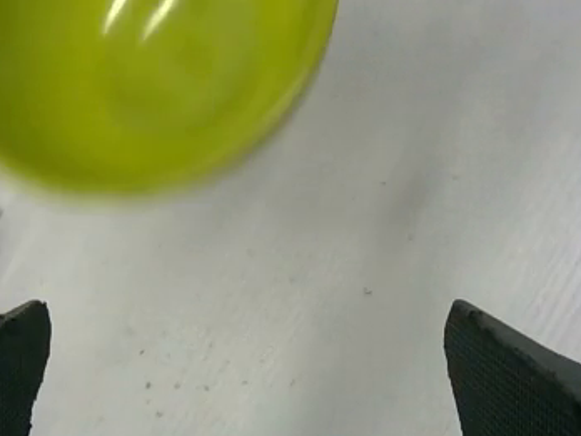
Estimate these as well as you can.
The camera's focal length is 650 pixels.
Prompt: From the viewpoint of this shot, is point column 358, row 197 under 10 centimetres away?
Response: no

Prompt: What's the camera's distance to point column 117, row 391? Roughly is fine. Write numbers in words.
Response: thirty-three centimetres

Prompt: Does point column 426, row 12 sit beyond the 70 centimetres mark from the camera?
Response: no

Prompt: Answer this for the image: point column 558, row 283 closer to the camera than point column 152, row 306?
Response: yes

